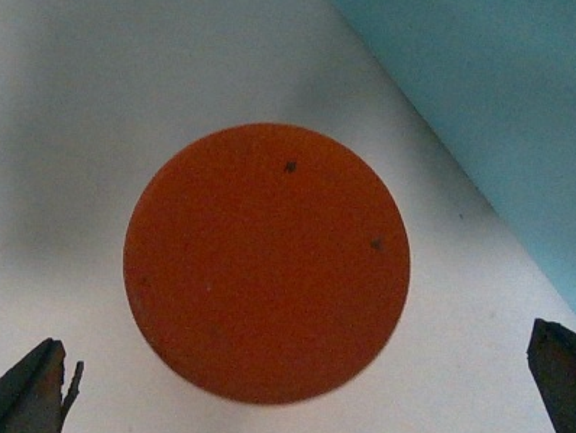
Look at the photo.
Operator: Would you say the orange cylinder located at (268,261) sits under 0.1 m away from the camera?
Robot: Yes.
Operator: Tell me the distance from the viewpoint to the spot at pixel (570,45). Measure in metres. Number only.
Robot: 0.115
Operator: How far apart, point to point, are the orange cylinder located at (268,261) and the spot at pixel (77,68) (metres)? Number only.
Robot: 0.115
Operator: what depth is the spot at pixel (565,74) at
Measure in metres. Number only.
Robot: 0.122
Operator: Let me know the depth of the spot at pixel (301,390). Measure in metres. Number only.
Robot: 0.082
